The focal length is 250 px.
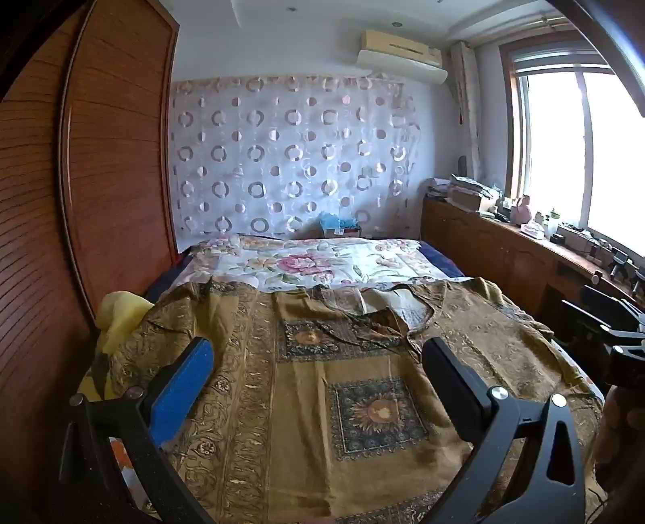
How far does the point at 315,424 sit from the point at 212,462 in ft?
0.336

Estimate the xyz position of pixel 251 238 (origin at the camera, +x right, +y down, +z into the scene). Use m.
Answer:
(-0.380, -0.193, 1.445)

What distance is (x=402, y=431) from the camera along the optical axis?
191mm

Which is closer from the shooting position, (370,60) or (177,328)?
(177,328)

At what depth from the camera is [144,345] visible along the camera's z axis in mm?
248

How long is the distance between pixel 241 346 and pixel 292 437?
0.129m

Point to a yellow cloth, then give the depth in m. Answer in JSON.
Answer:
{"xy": [117, 315], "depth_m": 0.380}

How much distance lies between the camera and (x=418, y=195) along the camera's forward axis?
2.091 m

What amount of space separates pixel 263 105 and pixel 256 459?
211.8 centimetres

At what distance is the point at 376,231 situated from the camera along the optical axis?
7.156ft

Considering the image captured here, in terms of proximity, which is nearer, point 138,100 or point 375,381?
point 375,381

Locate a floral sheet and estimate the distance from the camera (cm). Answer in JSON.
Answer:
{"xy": [322, 262], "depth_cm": 122.2}

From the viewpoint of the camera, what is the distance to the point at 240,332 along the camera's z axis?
302mm

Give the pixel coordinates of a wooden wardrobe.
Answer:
[113, 161]

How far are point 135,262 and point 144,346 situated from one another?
737 millimetres

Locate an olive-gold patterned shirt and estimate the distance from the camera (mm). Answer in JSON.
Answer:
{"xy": [306, 407], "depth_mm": 222}

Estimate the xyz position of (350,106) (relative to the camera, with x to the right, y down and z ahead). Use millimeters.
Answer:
(280, -1354, 1718)

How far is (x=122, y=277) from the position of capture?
692mm

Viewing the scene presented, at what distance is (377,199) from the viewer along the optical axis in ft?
6.801

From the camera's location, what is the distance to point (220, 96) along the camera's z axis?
154.2cm

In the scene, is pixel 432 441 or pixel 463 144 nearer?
pixel 432 441
